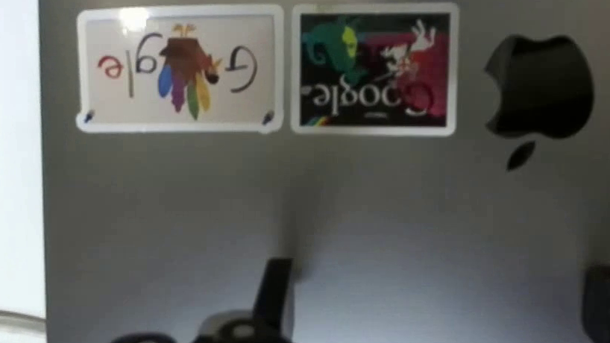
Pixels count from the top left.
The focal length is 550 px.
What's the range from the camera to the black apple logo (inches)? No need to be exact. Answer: 6 inches
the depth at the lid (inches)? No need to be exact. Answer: 6 inches
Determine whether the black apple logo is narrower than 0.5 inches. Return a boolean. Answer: false
